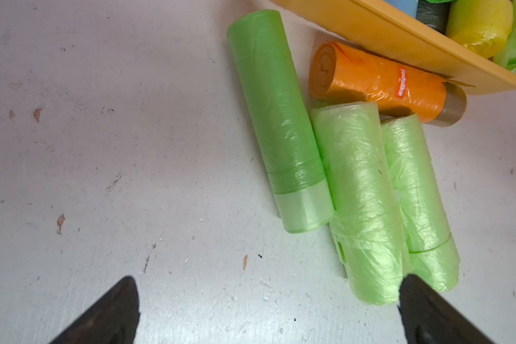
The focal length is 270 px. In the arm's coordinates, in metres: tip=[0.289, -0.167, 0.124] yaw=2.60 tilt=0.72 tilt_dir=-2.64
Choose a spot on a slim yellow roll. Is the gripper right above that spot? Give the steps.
Slim yellow roll: pixel (480, 14)
Where the gripper would land: (202, 235)
Offset right in the picture: about 0.202 m
Offset up in the picture: about 0.160 m
Picture right, in the arm's axes = (cos(yaw), sin(yaw)) = (cos(2.60), sin(2.60)) = (-0.857, 0.516)
Picture up, in the arm's axes = (-sin(yaw), cos(yaw)) = (-0.516, -0.857)
Move = offset right * picture right + offset up * picture up = 0.202 * (-0.857, 0.516) + 0.160 * (-0.516, -0.857) = (-0.256, -0.033) m
Target = tip + move = (0.289, -0.167) + (-0.256, -0.033) = (0.033, -0.200) m
Length of the move = sqrt((-0.256)^2 + (-0.033)^2) = 0.258 m
Lined up (within 0.02 m)? 0.258 >= 0.02, so no
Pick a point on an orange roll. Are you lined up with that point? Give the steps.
Orange roll: pixel (352, 75)
Where the gripper would land: (202, 235)
Offset right in the picture: about 0.102 m
Offset up in the picture: about 0.110 m
Picture right, in the arm's axes = (cos(yaw), sin(yaw)) = (cos(2.60), sin(2.60)) = (-0.857, 0.516)
Picture up, in the arm's axes = (-sin(yaw), cos(yaw)) = (-0.516, -0.857)
Move = offset right * picture right + offset up * picture up = 0.102 * (-0.857, 0.516) + 0.110 * (-0.516, -0.857) = (-0.144, -0.042) m
Target = tip + move = (0.289, -0.167) + (-0.144, -0.042) = (0.145, -0.209) m
Length of the move = sqrt((-0.144)^2 + (-0.042)^2) = 0.150 m
Lined up (within 0.02 m)? 0.150 >= 0.02, so no
